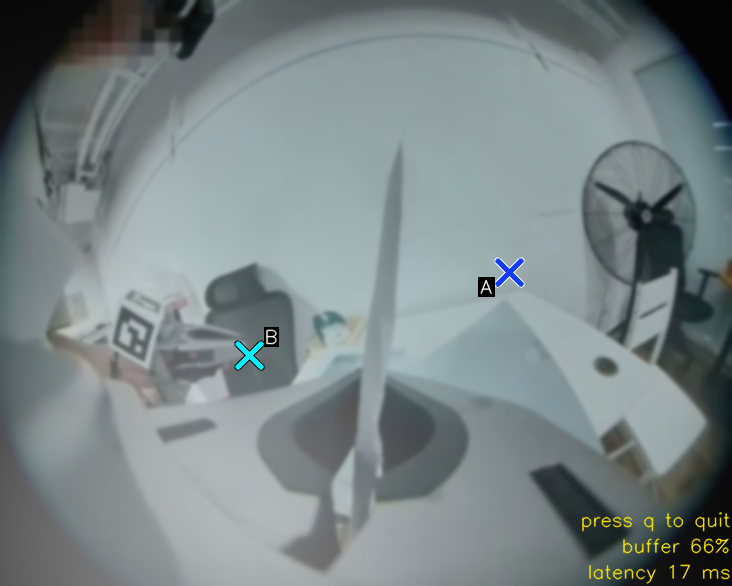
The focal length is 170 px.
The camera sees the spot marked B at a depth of 0.710 m.
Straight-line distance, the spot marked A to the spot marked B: 1.264 m.
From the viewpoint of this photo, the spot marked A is 0.641 m away.
